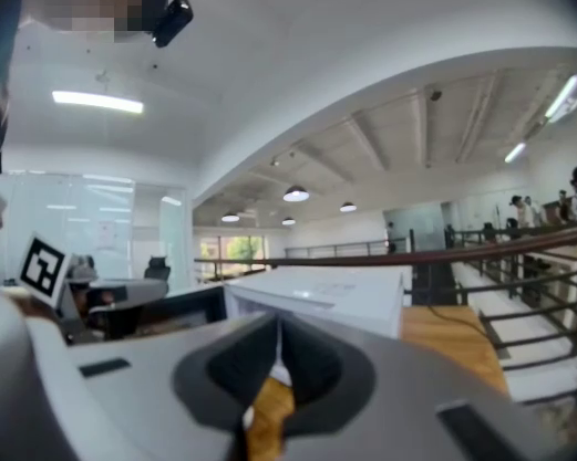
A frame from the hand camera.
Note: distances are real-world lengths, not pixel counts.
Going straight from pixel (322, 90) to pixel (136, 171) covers 3.1 m.
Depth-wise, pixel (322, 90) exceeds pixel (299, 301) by 0.8 m.
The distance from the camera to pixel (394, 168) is 4.4 m.
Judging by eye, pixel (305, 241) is 5.5 m from the camera.
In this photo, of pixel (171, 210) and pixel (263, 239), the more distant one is pixel (263, 239).
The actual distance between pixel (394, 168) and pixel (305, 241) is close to 3.6 m.
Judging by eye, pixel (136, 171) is 2.1 m from the camera.
